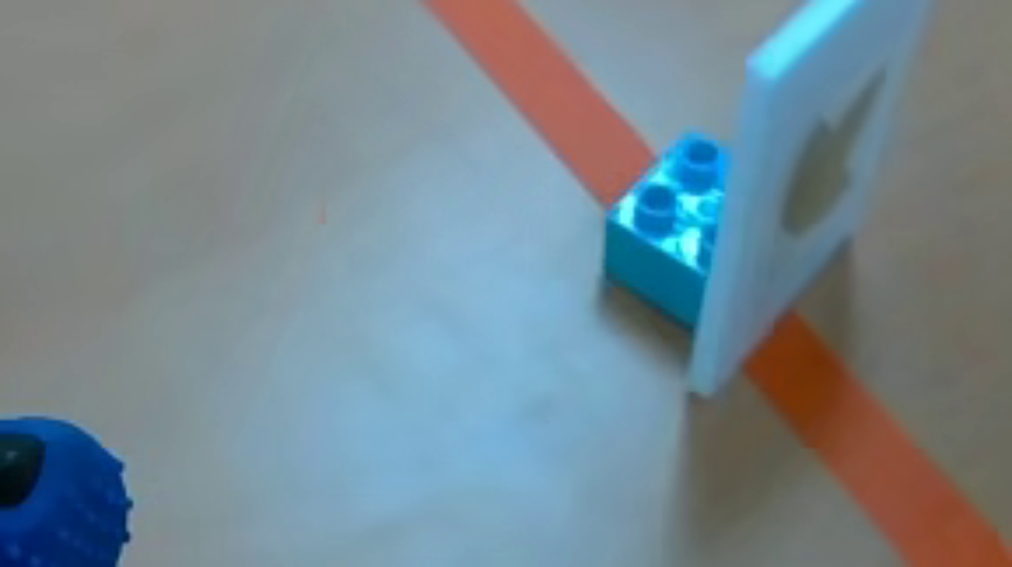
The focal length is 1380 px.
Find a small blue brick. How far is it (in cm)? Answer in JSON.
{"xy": [663, 232], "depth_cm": 28.9}
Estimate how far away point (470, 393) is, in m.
0.288
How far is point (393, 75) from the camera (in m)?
0.327
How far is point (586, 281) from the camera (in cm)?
30.4
